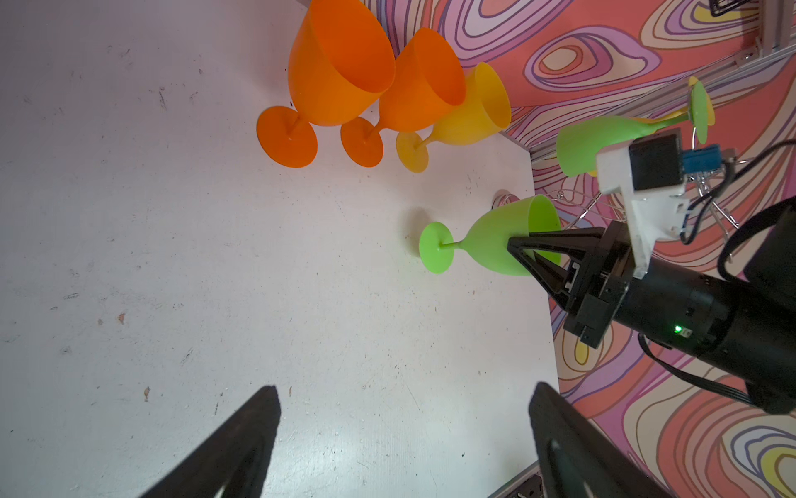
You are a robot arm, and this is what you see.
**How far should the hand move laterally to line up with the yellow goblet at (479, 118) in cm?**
10.6 to the right

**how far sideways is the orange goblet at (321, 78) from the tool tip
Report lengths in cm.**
6.0 to the left

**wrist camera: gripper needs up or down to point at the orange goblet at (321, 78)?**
up

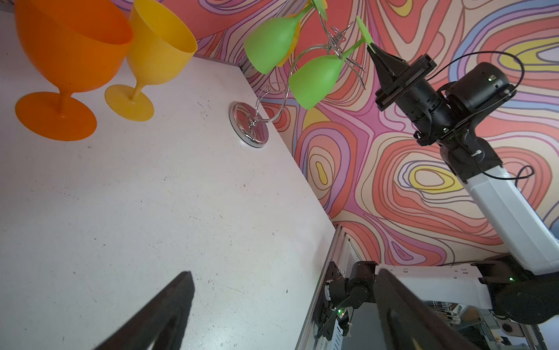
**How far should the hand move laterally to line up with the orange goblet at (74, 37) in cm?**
18.7 to the left

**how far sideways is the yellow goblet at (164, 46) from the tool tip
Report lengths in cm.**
15.4 to the left

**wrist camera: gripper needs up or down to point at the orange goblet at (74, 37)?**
up

